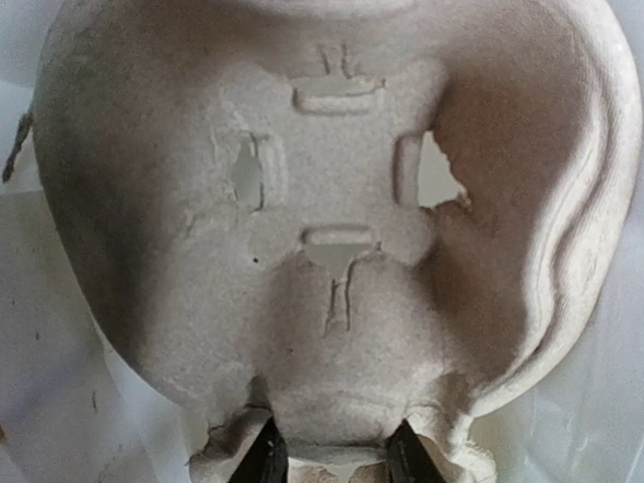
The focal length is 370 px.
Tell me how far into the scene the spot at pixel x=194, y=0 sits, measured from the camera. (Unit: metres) 0.050 m
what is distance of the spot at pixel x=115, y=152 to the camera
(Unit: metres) 0.064 m
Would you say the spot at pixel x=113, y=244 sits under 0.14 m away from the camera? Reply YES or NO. YES
